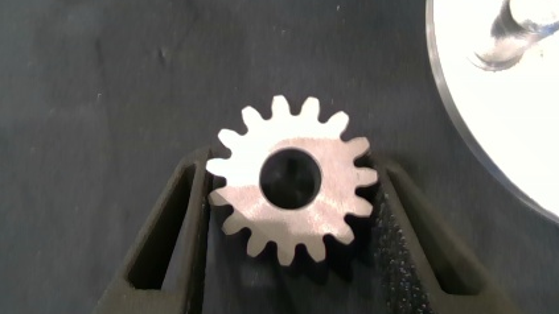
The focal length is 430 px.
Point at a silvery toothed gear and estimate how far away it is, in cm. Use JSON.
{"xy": [320, 174], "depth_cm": 11.3}
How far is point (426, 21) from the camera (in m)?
0.13
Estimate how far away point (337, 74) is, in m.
0.13
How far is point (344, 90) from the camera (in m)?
0.13
